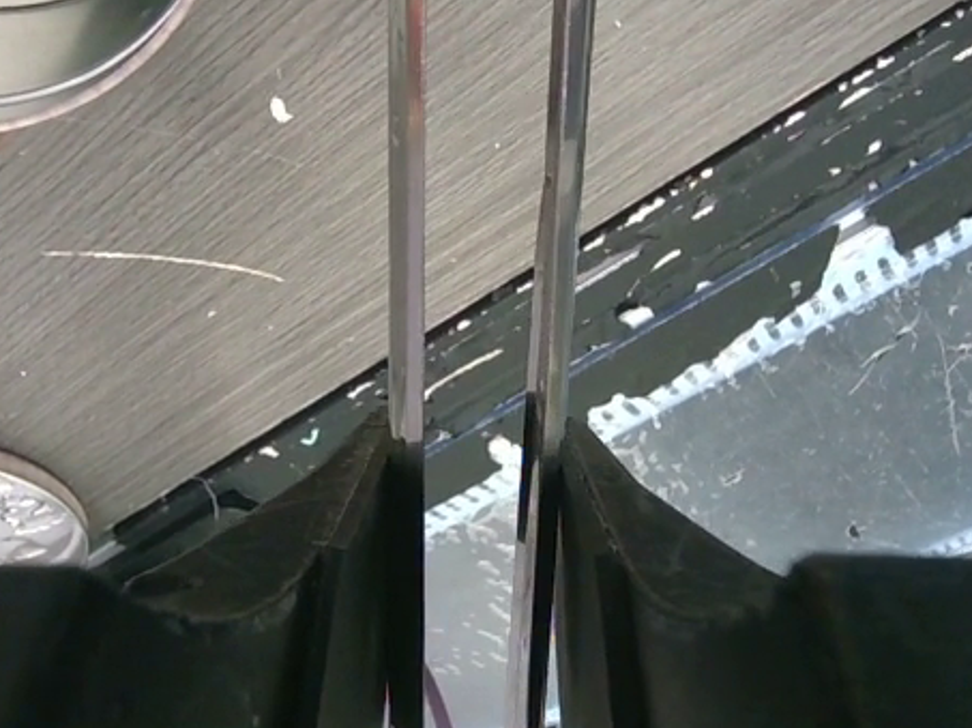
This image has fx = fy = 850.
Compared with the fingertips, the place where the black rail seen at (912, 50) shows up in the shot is higher.
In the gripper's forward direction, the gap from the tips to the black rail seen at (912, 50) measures 179 mm.
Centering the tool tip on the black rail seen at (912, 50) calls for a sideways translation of 151 mm right.
